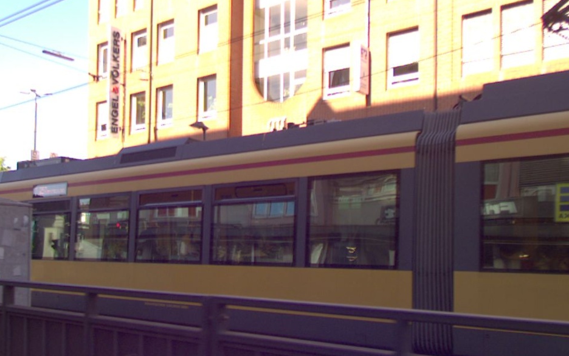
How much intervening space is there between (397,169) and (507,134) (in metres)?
1.32

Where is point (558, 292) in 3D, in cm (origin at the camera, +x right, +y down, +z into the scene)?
(286, 119, 681)

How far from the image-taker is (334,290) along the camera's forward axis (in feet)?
27.0

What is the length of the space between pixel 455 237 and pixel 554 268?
1.11 meters

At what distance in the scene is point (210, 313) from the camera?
369 inches

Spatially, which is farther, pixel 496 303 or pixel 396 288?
pixel 396 288

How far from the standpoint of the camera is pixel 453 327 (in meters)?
7.43

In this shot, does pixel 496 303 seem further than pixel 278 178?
No

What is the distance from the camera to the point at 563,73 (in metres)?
7.48

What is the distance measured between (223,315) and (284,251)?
5.38ft

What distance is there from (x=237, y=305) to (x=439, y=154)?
11.7ft

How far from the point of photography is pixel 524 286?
22.9 ft

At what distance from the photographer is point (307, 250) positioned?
8.56 meters

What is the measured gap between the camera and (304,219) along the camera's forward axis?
8664 millimetres

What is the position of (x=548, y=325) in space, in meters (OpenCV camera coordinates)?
(2.76, 1.53, 6.79)

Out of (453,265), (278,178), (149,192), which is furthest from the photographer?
(149,192)

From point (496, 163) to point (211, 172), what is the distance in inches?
169

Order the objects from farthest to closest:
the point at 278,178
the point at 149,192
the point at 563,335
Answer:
the point at 149,192, the point at 278,178, the point at 563,335

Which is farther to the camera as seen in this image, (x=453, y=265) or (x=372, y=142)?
(x=372, y=142)

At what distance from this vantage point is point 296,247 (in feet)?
28.3

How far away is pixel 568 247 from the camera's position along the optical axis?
6.78 meters

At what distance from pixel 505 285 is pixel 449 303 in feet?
2.28

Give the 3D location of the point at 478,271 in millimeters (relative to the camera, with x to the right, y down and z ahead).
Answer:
(2206, 1065, 7310)
